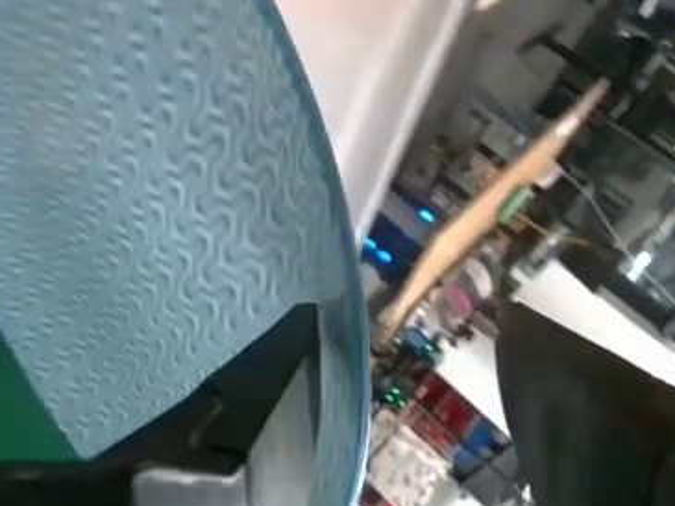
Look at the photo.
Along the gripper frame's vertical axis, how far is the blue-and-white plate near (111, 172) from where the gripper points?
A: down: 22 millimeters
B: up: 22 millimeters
B

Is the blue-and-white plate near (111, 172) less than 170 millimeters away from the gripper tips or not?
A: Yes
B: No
A

